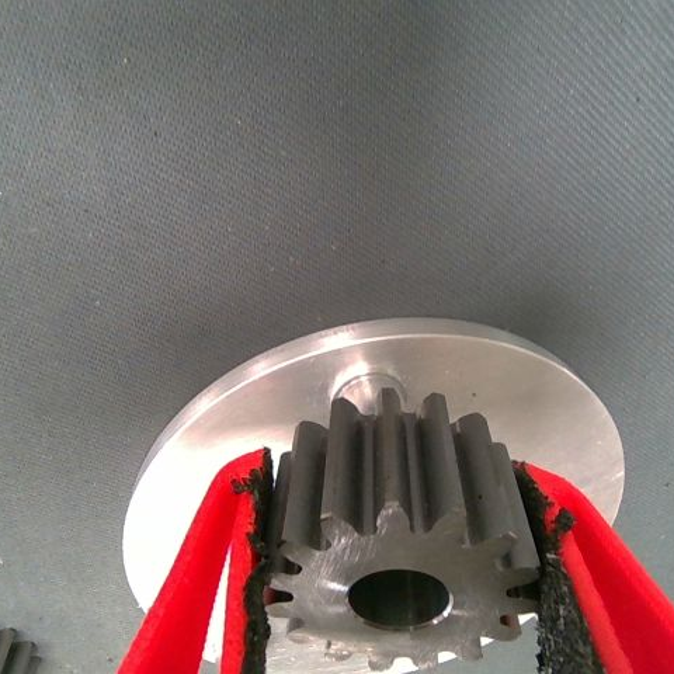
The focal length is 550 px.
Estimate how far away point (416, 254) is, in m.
0.112
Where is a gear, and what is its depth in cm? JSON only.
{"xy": [405, 555], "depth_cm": 7.6}
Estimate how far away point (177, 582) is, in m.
0.068
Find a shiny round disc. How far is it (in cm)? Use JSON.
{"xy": [553, 424], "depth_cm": 13.3}
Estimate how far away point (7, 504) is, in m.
0.131
